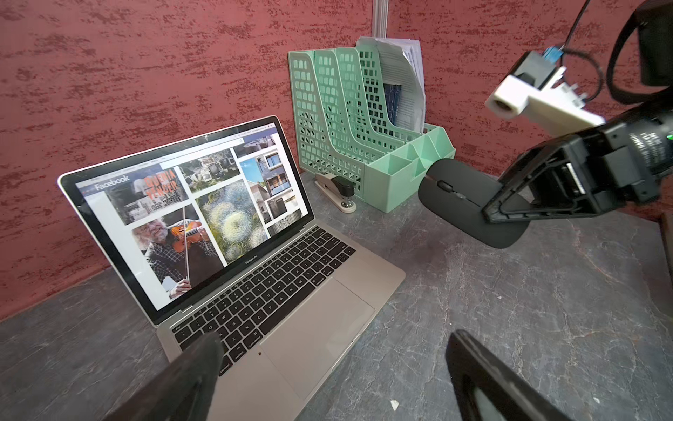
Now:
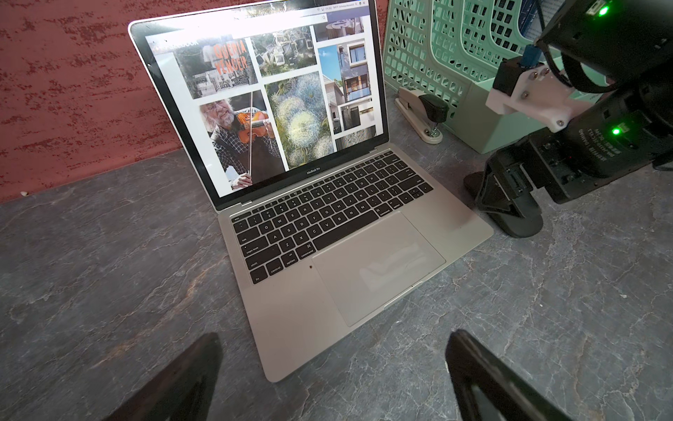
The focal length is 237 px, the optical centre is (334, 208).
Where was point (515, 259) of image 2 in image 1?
[425, 291]
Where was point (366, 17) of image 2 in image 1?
[275, 134]
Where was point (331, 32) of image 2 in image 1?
[248, 149]
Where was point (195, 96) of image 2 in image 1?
[127, 222]
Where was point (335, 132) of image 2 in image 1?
[266, 221]
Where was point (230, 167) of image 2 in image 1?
[167, 278]
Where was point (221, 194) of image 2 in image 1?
[158, 306]
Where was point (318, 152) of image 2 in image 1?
[253, 242]
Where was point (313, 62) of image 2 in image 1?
[237, 173]
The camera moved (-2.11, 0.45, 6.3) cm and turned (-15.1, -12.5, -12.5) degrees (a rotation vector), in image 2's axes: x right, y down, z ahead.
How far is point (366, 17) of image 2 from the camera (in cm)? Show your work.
In image 1: (275, 134)
Lens distortion: small, but non-square pixels can throw off triangulation
Estimated depth: about 33.8 cm
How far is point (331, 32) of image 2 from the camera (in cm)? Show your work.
In image 1: (248, 149)
Lens distortion: small, but non-square pixels can throw off triangulation
Estimated depth: about 32.3 cm
